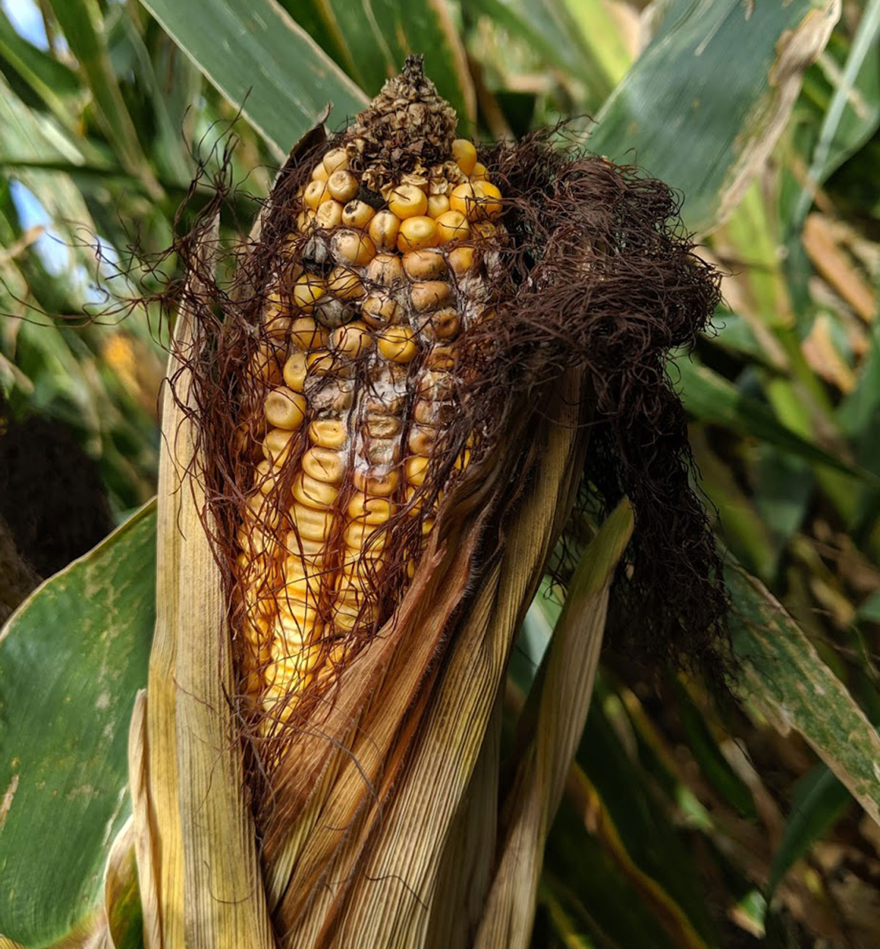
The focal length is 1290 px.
Q: Give me the depth of the corn cob at pixel [361, 384]. Give it in m. A rough figure will do. Just the number.
A: 0.26
Q: Give me the depth of the spot at pixel [648, 500]. Give it in m. A rough figure will do. Just the number.
A: 0.28
Q: Is the spot at pixel [731, 113] further back in the scene than the spot at pixel [312, 271]?
A: Yes
Q: how far between the corn cob at pixel [361, 384] and the spot at pixel [257, 788]
Give it in m. A rough figure will do. Just the number.
A: 0.08
Q: Depth reading at the spot at pixel [257, 788]? Give it in m. A rough figure will do. Just the number.
A: 0.26
